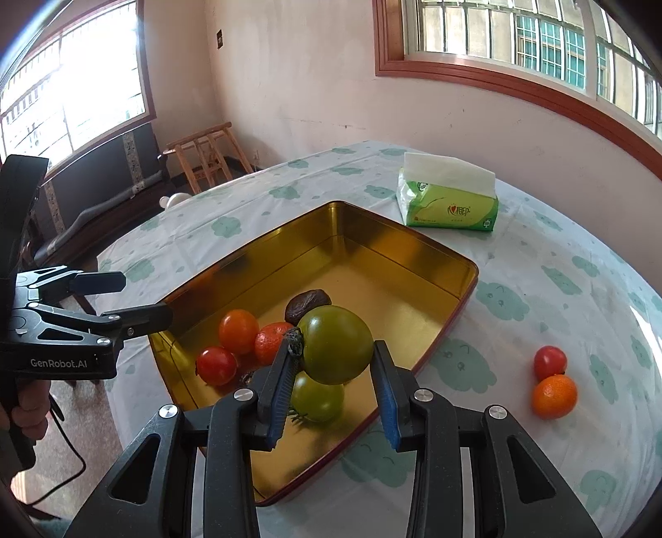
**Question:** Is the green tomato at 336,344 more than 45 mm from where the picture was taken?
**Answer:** Yep

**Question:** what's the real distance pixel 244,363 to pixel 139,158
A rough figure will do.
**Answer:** About 2609 mm

